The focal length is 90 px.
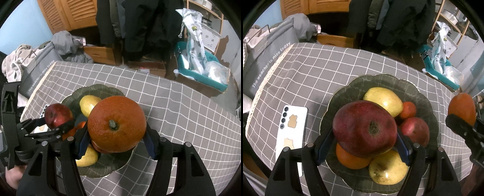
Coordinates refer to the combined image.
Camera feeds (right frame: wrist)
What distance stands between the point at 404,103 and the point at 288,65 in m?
0.359

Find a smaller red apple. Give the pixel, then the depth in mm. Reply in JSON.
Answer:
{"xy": [416, 131], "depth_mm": 141}

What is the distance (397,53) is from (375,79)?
0.689 m

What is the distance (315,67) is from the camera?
9.11 inches

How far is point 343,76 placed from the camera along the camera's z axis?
9.27 inches

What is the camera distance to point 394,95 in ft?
0.570

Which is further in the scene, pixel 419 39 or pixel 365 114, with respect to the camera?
pixel 419 39

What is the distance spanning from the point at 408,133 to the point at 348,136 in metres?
0.119

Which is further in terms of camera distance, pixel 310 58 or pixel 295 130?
pixel 310 58

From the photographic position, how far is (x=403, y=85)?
20.2 centimetres

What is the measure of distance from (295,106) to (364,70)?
0.669 feet

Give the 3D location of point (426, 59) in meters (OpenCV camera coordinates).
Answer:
(0.366, -0.245, 0.397)

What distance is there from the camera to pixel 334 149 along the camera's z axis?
0.138 meters

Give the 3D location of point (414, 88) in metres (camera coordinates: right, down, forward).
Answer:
(0.123, -0.032, 0.196)

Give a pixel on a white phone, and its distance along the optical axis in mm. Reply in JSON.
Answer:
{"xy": [291, 133], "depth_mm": 147}

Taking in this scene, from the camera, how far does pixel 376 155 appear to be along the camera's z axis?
0.264ft

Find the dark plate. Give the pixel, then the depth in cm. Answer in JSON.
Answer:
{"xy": [339, 96], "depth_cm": 17.3}

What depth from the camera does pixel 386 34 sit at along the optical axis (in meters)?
0.355

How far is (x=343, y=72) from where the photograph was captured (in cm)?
23.9

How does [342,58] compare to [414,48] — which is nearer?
[342,58]
